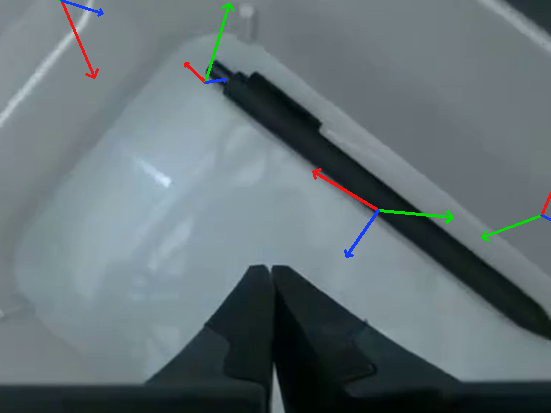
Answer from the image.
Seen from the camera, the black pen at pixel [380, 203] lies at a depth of 16.0 centimetres.
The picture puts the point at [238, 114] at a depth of 16.2 centimetres.
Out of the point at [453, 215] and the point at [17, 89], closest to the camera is the point at [17, 89].
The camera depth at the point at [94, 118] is 15.1 centimetres.
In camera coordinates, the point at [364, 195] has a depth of 16.0 centimetres.
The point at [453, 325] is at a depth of 16.2 centimetres.
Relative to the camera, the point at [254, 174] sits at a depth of 16.1 centimetres.
